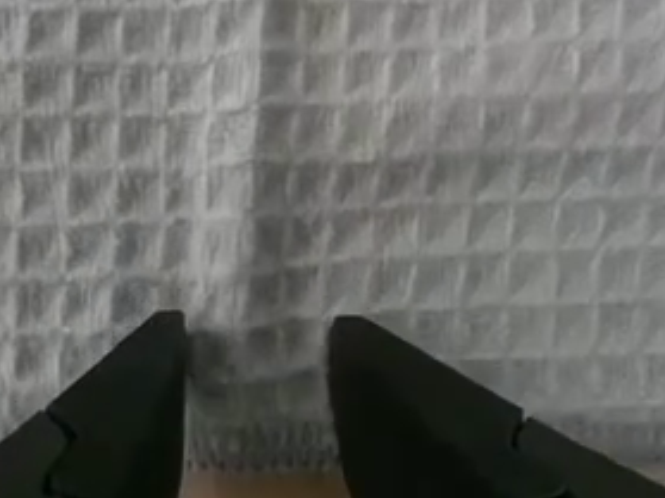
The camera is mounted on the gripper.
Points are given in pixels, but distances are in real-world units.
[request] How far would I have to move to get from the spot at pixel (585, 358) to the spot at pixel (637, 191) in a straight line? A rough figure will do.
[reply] About 1 in.
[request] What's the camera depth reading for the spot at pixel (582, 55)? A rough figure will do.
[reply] About 5 in.
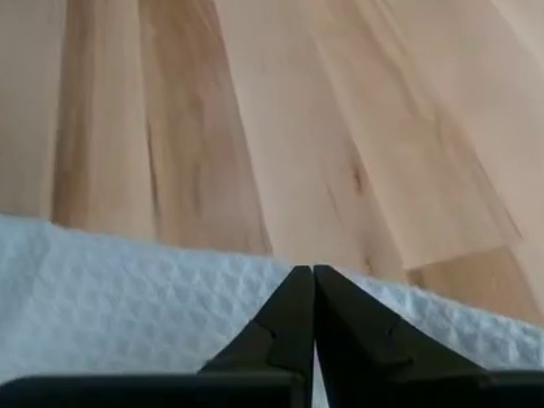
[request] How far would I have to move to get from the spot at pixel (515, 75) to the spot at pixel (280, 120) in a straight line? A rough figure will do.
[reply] About 4 in.
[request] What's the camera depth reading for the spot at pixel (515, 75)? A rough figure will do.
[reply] About 7 in.
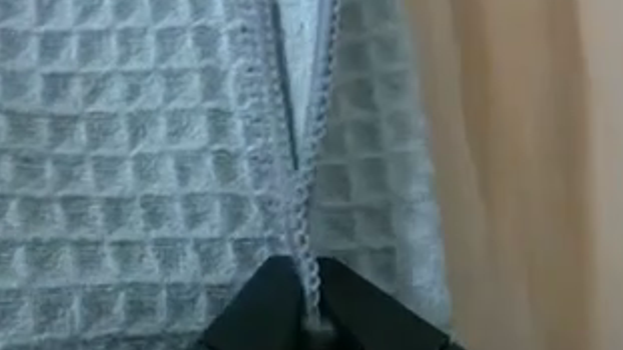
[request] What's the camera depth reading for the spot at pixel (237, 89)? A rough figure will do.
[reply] About 4 in.
